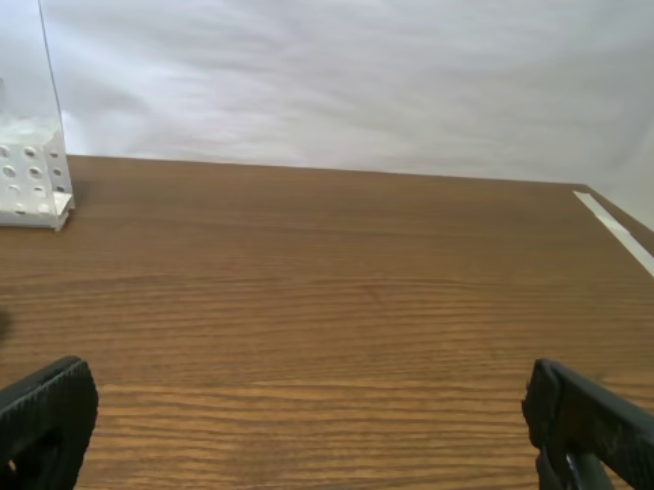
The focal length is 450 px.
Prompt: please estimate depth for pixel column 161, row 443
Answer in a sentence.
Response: The depth is 256 mm.

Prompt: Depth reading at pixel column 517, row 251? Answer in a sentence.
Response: Its depth is about 511 mm.

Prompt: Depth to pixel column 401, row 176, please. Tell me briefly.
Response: 651 mm or so.

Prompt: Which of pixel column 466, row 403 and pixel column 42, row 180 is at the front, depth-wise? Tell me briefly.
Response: Closer: pixel column 466, row 403

